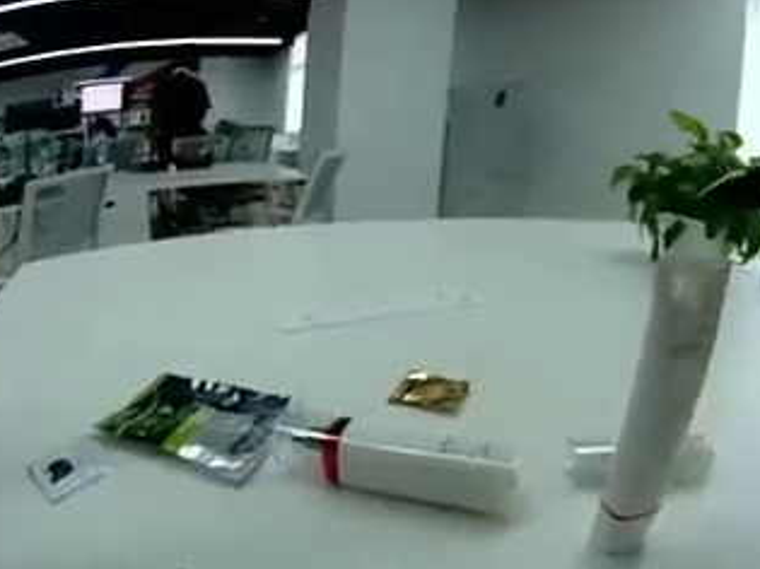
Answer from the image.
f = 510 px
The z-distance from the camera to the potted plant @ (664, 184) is 98 cm.
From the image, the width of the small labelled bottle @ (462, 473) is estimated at 4 cm.
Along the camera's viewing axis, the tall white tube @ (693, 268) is 23 cm out.
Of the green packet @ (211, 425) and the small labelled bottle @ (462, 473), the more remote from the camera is the green packet.
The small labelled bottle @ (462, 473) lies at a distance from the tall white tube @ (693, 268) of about 18 cm.
